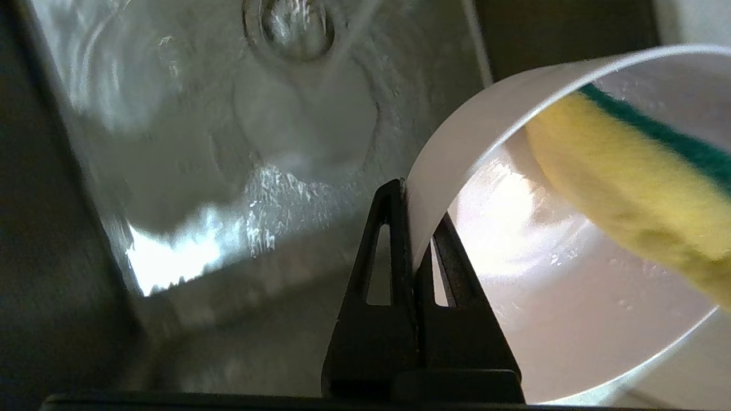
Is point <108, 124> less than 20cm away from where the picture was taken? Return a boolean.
False
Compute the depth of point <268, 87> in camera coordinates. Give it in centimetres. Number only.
39.4
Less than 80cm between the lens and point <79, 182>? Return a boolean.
True
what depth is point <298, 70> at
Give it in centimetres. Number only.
40.6
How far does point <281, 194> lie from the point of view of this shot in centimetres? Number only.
39.7
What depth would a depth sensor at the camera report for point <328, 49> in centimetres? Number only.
41.8
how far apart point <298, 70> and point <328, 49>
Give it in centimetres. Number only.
4.3
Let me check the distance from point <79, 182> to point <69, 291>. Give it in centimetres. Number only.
12.3
